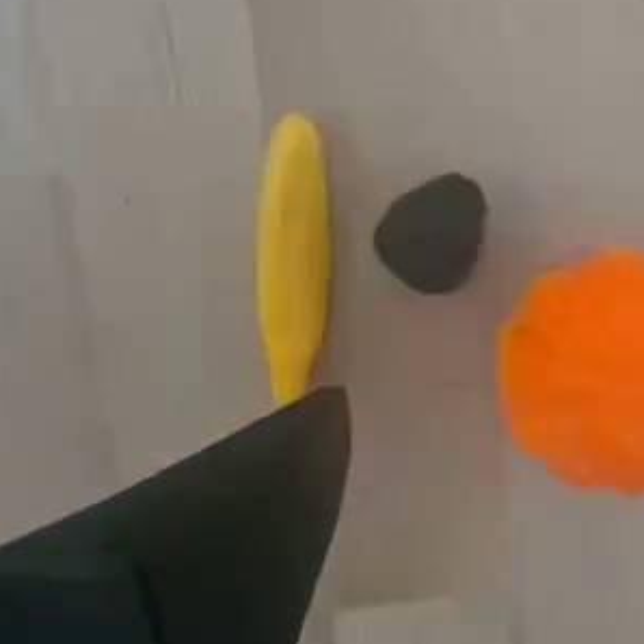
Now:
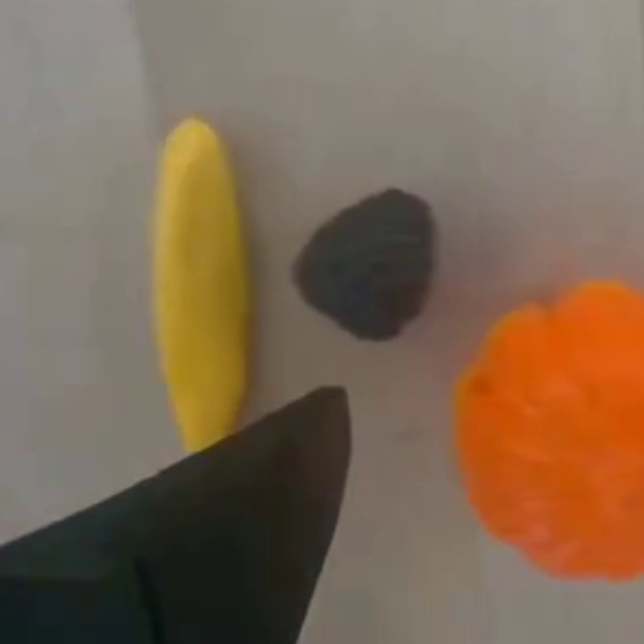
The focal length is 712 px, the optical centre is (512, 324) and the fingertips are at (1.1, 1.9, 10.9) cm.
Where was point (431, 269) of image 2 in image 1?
[482, 238]
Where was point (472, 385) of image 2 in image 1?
[513, 331]
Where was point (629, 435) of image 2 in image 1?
[640, 374]
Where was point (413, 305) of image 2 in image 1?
[467, 267]
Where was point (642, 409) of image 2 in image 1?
out of view
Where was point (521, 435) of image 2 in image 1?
[553, 372]
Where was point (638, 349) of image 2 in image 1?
out of view
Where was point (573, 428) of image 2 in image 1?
[595, 367]
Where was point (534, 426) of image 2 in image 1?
[564, 365]
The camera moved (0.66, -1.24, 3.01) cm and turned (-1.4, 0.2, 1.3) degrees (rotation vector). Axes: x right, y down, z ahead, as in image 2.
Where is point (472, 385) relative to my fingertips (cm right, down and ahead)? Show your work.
Match in image 1: (513, 331)
Lens distortion: small
Corrected for the turn = (513, 331) rotated by (1.4, -0.2, -1.3) degrees = (510, 314)
Disparity in y = 314 − 385 = -71 px
Pixels from centre = 314 − 324 = -10 px
Depth = (focal length × move down − pixels from centre × move ahead) ÷ disparity = (712 × (-1.24) − (-10) × 3.01) ÷ (-71) = (-882.88 − (-30.1)) ÷ (-71) = -852.78 ÷ (-71) = 12.0 cm
Right of the camera = (x − centre x) × depth ÷ focal length = (472 − 512) × 12.0 ÷ 712 = -0.7 cm
Down from the camera = (y − centre y) × depth ÷ focal length = (385 − 324) × 12.0 ÷ 712 = 1.0 cm
From the fingertips = (right, down, depth) − fingertips = (-0.7, 1.0, 12.0) − (1.1, 1.9, 10.9) = (-1.8, -0.9, 1.1) cm
Would the fingertips close on that exact spot? maybe
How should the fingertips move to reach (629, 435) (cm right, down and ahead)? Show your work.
Match in image 1: (640, 374)
Lens distortion: small
Corrected for the turn = (640, 374) rotated by (1.4, -0.2, -1.3) degrees = (638, 354)
Disparity in y = 354 − 435 = -81 px
Pixels from centre = 354 − 324 = 30 px
Depth = (focal length × move down − pixels from centre × move ahead) ÷ disparity = (712 × (-1.24) − 30 × 3.01) ÷ (-81) = (-882.88 − 90.3) ÷ (-81) = -973.18 ÷ (-81) = 12.0 cm
Right of the camera = (x − centre x) × depth ÷ focal length = (629 − 512) × 12.0 ÷ 712 = 2.0 cm
Down from the camera = (y − centre y) × depth ÷ focal length = (435 − 324) × 12.0 ÷ 712 = 1.9 cm
From the fingertips = (right, down, depth) − fingertips = (2.0, 1.9, 12.0) − (1.1, 1.9, 10.9) = (0.9, 0.0, 1.1) cm
Would the fingertips close on that exact spot? maybe
